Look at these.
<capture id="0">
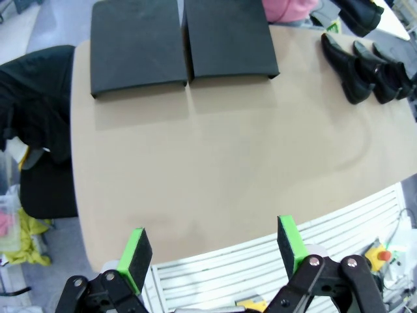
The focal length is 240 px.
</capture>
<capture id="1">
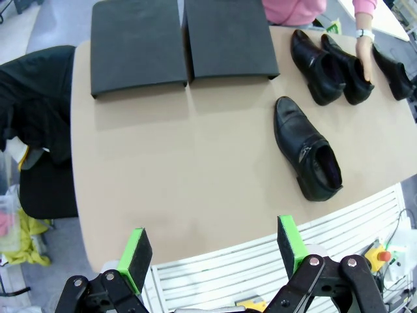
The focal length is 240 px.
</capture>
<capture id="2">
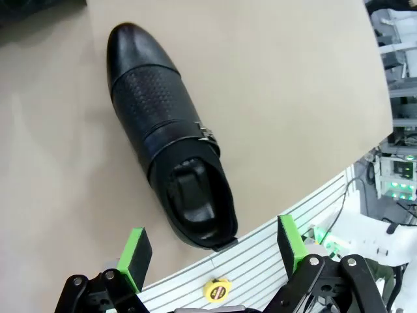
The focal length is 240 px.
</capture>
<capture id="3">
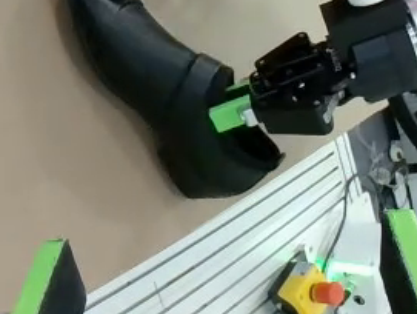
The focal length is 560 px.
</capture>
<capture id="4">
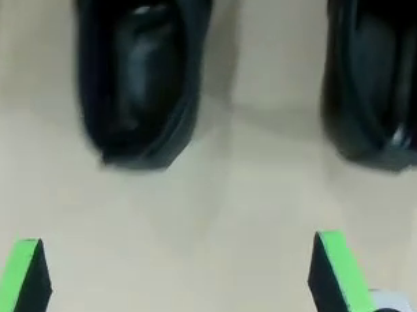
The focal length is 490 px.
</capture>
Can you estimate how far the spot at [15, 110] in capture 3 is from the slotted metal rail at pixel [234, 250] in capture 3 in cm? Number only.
46.4
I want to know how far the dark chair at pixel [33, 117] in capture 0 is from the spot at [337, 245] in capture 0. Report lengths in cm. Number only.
121.8
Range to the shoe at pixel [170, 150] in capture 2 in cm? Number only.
19.9
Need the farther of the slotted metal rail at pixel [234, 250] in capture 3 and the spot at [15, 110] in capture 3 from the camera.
slotted metal rail at pixel [234, 250] in capture 3
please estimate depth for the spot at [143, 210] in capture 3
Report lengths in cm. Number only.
54.3
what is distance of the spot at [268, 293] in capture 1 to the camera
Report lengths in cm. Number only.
60.2
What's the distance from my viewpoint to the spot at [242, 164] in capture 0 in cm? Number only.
53.5
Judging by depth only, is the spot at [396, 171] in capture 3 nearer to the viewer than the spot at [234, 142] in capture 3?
no
